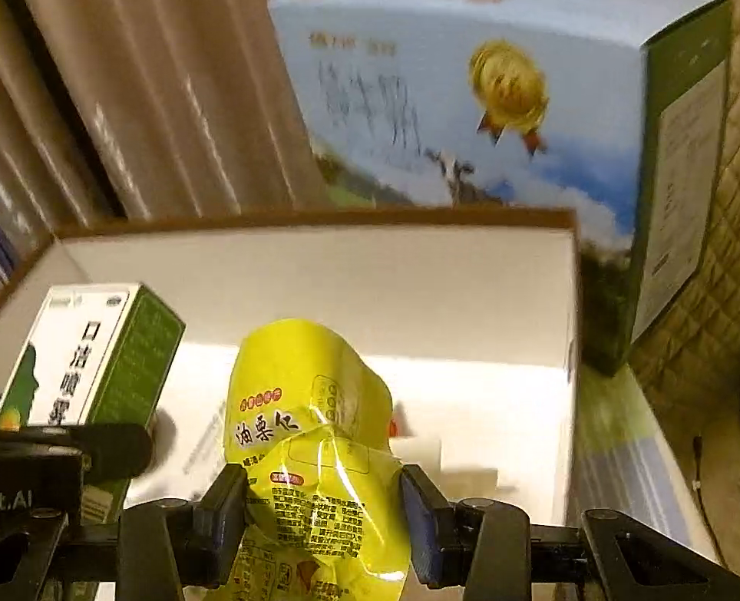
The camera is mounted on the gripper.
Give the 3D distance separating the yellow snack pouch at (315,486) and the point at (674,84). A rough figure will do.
22 centimetres
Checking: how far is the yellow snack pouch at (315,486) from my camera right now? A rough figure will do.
12 centimetres
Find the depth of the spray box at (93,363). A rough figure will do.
18 centimetres
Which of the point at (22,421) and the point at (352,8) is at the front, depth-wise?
The point at (22,421)
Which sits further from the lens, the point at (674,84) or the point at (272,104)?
The point at (272,104)
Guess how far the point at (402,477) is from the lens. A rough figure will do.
13 centimetres
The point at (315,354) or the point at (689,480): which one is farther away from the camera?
The point at (689,480)
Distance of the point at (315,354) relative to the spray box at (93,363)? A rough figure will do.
9 centimetres
